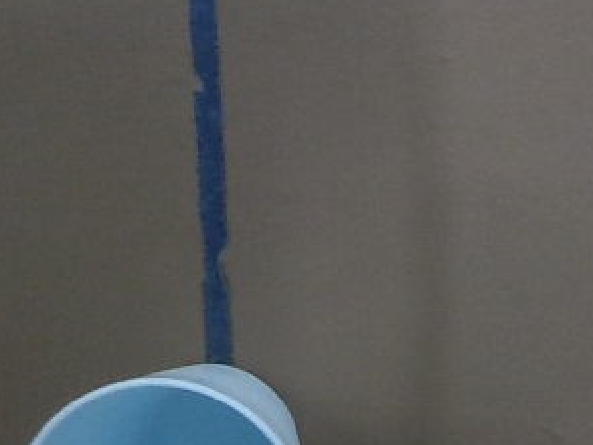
[request] How far is the point at (364, 337) from where the picture was taken?
A. 5.8 inches B. 12.0 inches
[reply] B
[request] Estimate the distance that separates the point at (364, 337) and the point at (392, 161).
A. 4.1 inches B. 2.3 inches
[reply] B
[request] Please tell me the depth of the point at (471, 244) as seen from the camera.
A. 6.8 inches B. 11.8 inches
[reply] B
